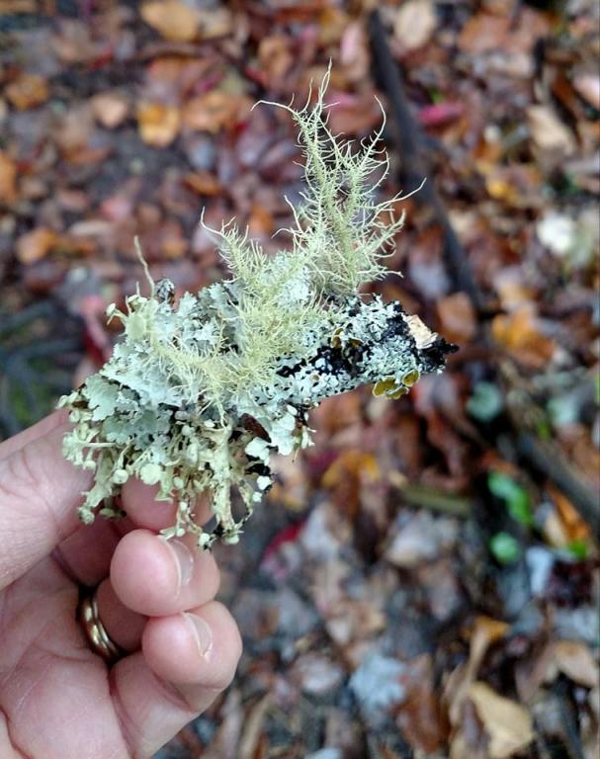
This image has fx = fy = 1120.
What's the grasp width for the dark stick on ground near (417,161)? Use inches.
Around 1.0 inches.

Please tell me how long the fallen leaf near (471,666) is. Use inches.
Around 3.6 inches.

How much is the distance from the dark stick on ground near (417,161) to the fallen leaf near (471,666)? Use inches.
Around 18.9 inches.

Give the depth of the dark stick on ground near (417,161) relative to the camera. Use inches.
Around 42.9 inches.

